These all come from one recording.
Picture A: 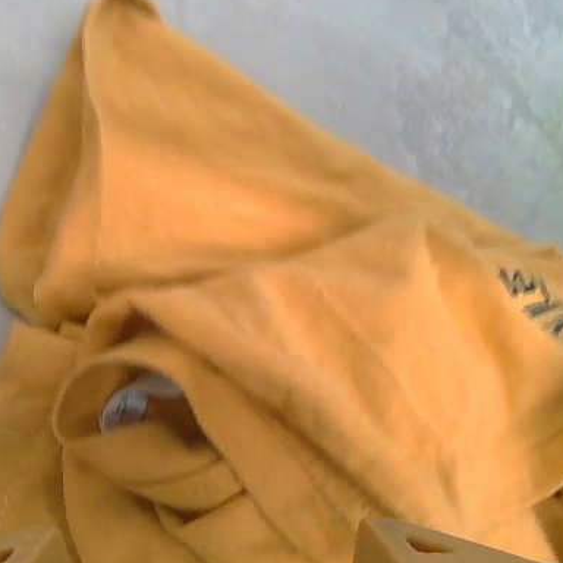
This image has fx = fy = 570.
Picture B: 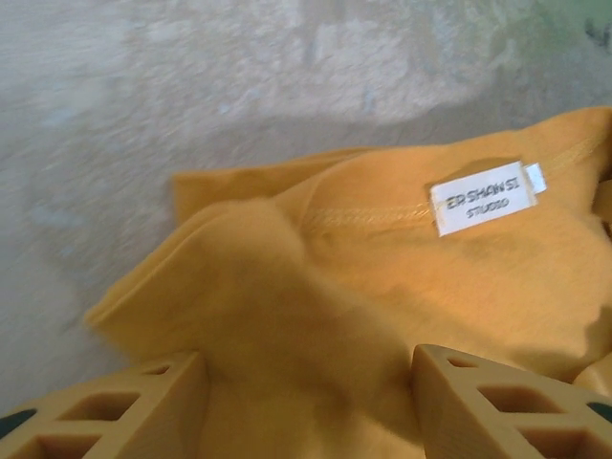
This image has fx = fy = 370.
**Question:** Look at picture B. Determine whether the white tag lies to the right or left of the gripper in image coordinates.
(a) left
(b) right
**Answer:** b

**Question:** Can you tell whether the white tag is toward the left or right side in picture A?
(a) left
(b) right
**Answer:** a

